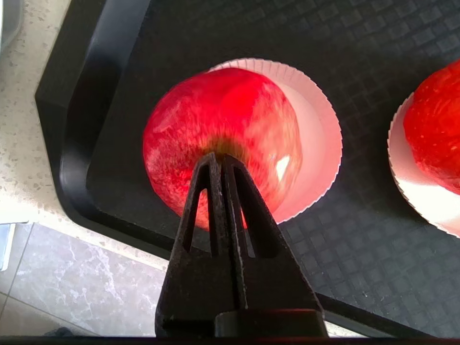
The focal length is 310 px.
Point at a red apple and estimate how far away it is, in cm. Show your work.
Position in the image: (451, 121)
Edges: (451, 63), (451, 190)
Size in the image = 190 - 63 = 127 px
Physical size ~ 7.2 cm
Distance = focal length * physical size / size in the image = 310 * 7.2 / 127 = 17.6 cm
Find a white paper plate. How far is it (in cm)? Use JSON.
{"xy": [318, 122], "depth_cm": 20.6}
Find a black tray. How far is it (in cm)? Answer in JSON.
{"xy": [391, 270], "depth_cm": 20.5}
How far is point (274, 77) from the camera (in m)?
0.214
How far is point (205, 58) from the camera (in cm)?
23.0
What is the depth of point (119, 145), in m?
0.230
